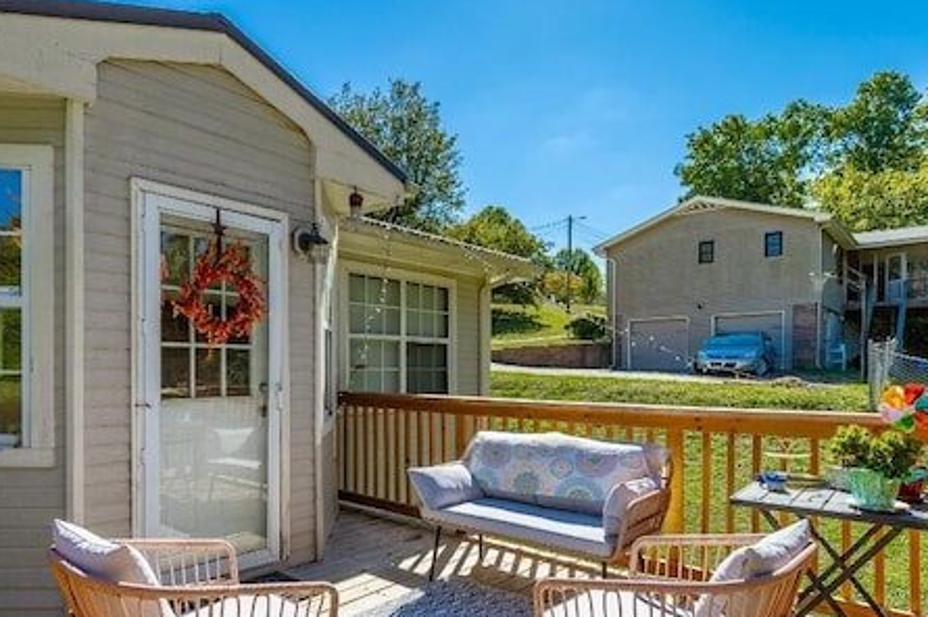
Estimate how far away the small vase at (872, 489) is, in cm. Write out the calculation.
Edge pixels: (847, 486), (899, 486)
Actual span ≈ 22.9 cm
Span in pixels = 899 − 847 = 52 px
Focal length ≈ 640 px
Depth = focal length × actual span ÷ span in pixels = 640 × 22.9 ÷ 52 = 281.8 cm
